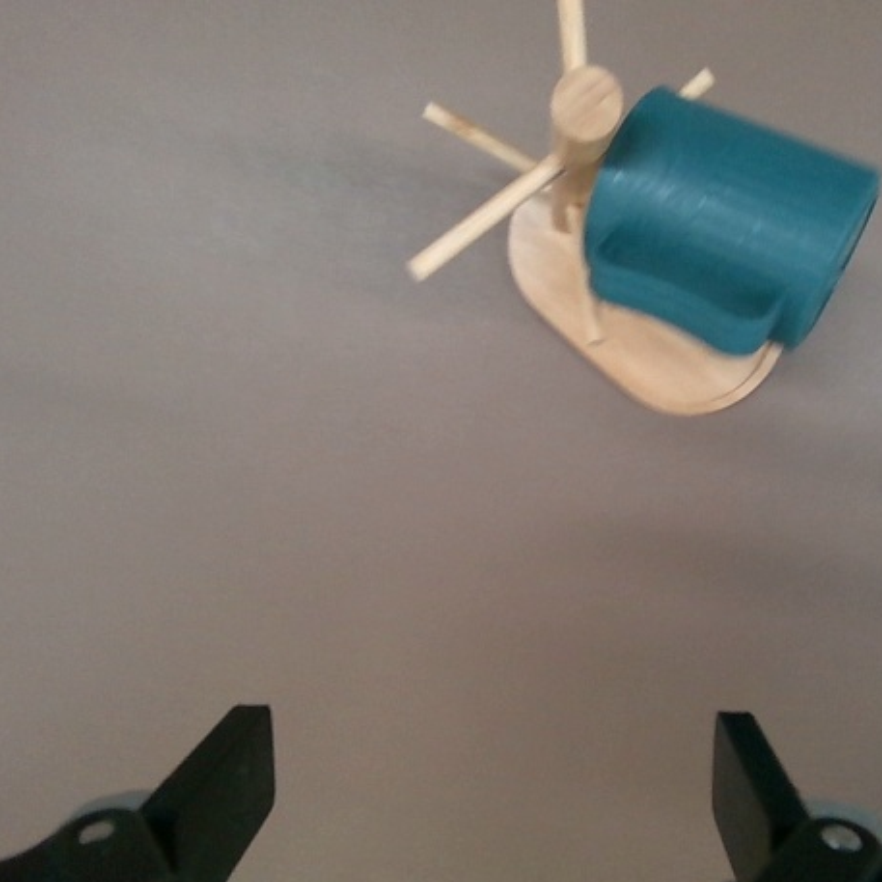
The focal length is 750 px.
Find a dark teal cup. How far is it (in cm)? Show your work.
Pixel: (722, 226)
Edge pixels: (597, 180), (839, 277)
Size in the image = √((839 − 597)² + (277 − 180)²) = 261 px
True size ≈ 9.7 cm
Distance from the camera = focal length × true size ÷ size in the image = 750 × 9.7 ÷ 261 = 27.9 cm
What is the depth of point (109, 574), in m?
0.588
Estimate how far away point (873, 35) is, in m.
0.512
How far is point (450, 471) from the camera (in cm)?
57.3
